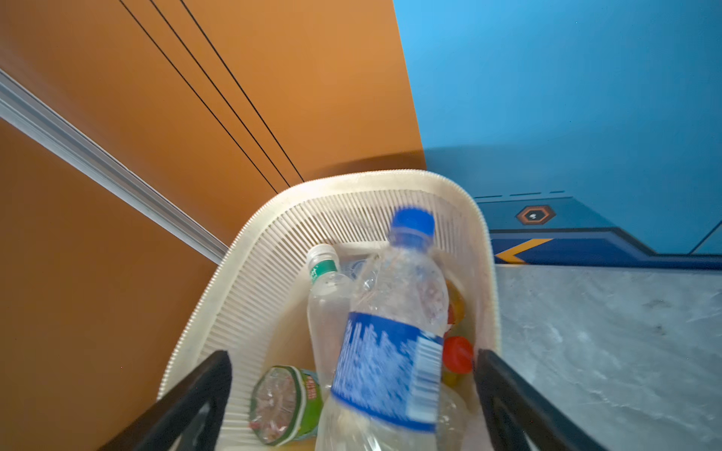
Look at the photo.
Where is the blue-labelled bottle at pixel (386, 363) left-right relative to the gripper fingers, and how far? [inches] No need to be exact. right 1 inch
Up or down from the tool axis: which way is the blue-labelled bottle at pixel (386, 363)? down
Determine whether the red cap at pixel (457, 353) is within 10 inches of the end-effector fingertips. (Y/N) Y
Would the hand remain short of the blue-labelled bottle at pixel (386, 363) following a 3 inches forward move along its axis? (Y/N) N
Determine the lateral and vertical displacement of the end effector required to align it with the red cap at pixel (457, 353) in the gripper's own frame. right 3.9 inches, then down 4.9 inches
